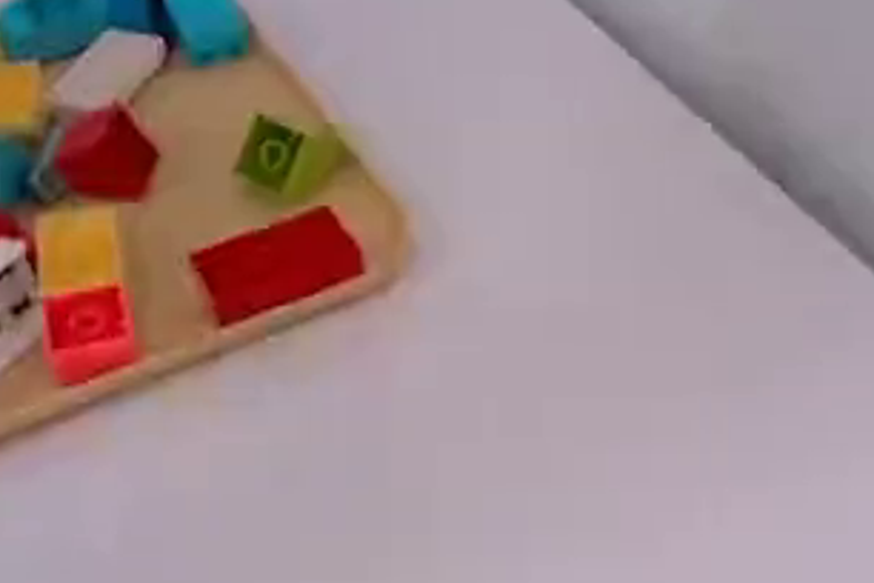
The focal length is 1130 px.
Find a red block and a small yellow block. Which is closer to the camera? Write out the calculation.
Red block: at (275, 267), depth ≈ 45.8 cm
Small yellow block: at (4, 95), depth ≈ 52.6 cm
Depths: 45.8 < 52.6
Closer: red block
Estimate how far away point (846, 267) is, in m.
0.497
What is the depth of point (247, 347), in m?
0.462
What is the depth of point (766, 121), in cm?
55.9
